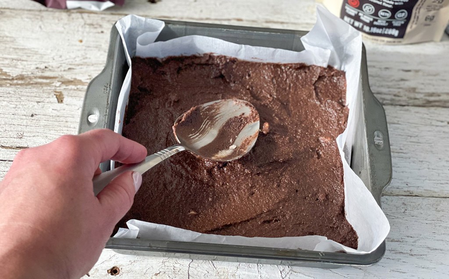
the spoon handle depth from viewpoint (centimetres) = 47.4
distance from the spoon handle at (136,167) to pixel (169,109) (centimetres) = 11.7
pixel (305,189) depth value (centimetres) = 54.4
